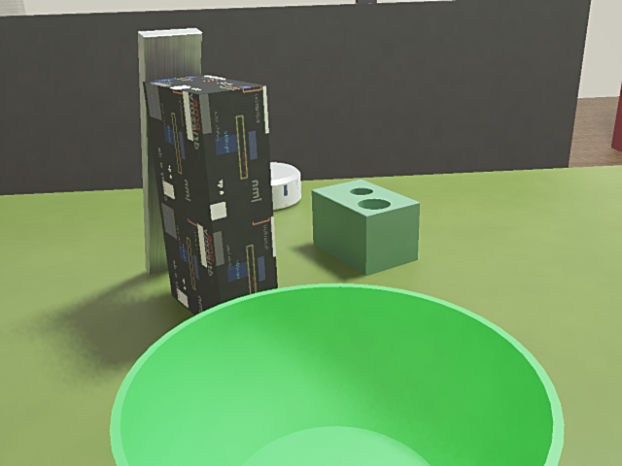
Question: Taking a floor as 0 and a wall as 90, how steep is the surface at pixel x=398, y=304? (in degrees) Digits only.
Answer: 86

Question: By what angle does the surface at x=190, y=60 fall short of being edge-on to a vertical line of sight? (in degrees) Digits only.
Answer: 16

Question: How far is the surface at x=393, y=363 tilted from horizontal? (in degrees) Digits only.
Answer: 63

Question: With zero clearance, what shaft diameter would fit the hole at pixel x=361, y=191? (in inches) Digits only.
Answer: 0.8

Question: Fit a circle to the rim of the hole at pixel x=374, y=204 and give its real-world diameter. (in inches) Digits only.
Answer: 1.1

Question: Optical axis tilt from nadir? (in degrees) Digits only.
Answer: 68

